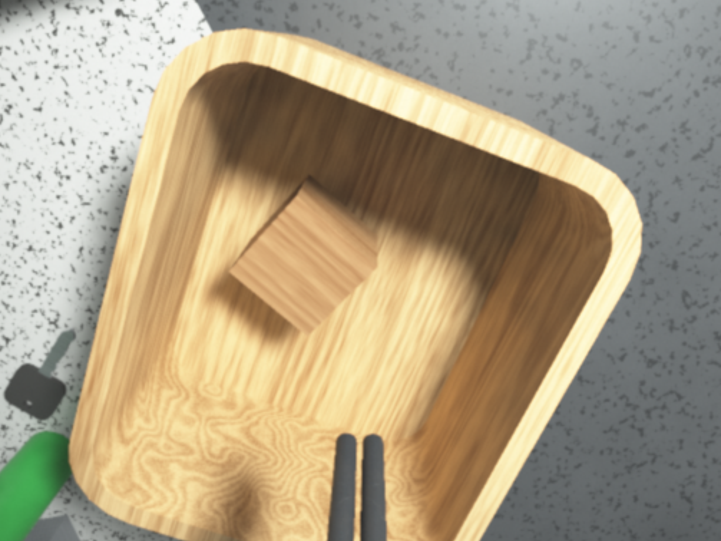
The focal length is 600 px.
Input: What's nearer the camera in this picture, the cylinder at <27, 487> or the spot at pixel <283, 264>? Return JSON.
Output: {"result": "spot at pixel <283, 264>"}
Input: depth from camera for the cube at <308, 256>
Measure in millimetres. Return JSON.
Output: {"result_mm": 208}
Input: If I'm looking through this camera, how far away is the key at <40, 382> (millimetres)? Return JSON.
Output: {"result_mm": 272}
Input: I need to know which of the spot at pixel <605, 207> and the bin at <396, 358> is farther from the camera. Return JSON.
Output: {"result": "bin at <396, 358>"}
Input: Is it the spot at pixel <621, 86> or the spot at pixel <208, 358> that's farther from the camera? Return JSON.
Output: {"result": "spot at pixel <208, 358>"}
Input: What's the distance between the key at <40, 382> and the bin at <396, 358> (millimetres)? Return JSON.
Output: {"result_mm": 161}
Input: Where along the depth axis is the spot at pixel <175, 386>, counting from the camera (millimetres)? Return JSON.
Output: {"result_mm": 254}
